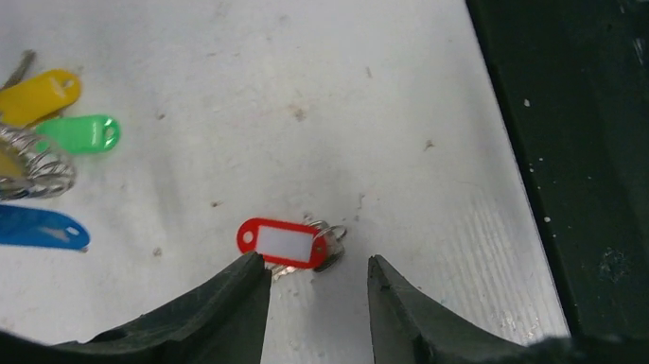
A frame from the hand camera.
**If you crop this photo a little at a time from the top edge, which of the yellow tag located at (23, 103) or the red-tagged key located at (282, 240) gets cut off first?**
the yellow tag

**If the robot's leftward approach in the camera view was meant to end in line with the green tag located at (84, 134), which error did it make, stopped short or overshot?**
stopped short

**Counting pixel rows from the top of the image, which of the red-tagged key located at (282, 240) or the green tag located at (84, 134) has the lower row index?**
the green tag

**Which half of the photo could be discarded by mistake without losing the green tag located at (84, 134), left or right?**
right

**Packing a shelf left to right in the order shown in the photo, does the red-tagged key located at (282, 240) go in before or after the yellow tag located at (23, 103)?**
after

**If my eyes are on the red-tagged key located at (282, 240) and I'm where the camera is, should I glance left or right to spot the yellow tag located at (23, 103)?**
left

